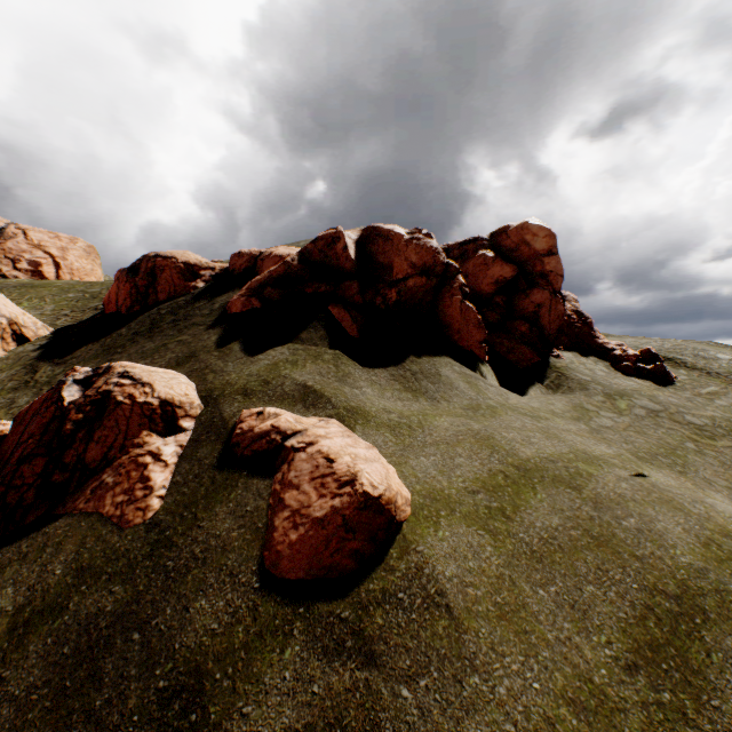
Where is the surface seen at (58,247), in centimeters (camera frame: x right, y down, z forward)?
(-3860, -1488, 4600)

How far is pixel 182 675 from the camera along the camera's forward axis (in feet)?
17.0

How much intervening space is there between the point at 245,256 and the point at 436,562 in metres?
18.1

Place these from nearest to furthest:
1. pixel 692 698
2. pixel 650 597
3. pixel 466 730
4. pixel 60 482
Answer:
pixel 466 730
pixel 692 698
pixel 650 597
pixel 60 482

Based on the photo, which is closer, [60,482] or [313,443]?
[313,443]

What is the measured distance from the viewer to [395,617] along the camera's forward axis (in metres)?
5.48

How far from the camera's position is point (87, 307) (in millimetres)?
26141

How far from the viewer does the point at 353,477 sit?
22.5 feet

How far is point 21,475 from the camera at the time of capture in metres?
8.64

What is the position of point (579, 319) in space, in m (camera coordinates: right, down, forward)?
(14.39, -3.12, 24.69)

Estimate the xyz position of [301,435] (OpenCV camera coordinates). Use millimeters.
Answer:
(-1493, 1598, 8453)

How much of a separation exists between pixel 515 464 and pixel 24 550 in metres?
11.0

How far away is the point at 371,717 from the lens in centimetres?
460

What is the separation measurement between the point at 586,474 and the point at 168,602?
377 inches

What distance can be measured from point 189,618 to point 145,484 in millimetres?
3536

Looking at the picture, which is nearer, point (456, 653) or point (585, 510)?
point (456, 653)

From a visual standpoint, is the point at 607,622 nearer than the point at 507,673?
No

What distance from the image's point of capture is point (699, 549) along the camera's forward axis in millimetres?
7648

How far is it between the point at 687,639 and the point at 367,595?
17.8ft

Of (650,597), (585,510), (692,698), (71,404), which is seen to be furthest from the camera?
(71,404)

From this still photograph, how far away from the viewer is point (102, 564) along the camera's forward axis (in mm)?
6977

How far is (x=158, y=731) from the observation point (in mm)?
4750

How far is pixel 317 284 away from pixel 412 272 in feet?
13.2
